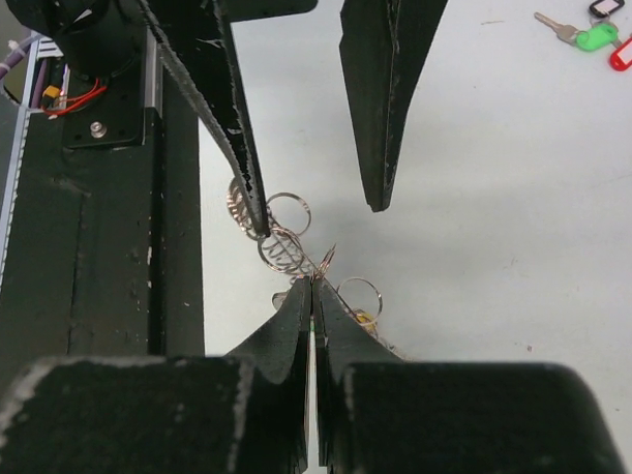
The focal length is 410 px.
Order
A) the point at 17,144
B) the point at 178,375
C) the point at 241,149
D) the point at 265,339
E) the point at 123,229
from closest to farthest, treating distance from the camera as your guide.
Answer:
the point at 178,375
the point at 265,339
the point at 241,149
the point at 123,229
the point at 17,144

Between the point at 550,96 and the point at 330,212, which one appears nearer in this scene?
the point at 330,212

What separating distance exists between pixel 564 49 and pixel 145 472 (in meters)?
0.52

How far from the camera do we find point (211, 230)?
345 mm

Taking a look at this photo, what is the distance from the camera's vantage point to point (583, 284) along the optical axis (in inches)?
12.79

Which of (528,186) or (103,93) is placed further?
(103,93)

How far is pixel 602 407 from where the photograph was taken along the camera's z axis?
0.29 m

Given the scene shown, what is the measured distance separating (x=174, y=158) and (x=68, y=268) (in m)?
0.13

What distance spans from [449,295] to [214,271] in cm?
19.1

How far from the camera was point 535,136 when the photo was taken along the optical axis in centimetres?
37.7

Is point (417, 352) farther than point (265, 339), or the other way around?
point (417, 352)

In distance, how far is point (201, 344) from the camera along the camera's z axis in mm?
315

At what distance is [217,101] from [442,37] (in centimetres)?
38.9

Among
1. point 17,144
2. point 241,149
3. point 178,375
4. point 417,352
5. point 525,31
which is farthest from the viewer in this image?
point 525,31

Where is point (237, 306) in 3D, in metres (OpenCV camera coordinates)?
(-0.063, 0.056, 0.321)

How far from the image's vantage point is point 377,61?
120 millimetres

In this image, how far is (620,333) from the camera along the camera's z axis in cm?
31.0

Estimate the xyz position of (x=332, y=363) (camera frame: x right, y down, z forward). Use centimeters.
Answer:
(0.3, 2.3, 7.3)

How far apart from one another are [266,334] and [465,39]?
43.4 cm

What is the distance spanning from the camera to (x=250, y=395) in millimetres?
36

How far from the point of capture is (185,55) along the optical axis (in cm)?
10.1

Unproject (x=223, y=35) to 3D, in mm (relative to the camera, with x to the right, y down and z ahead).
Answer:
(-23, -50, 101)

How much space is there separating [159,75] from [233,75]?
35.9cm
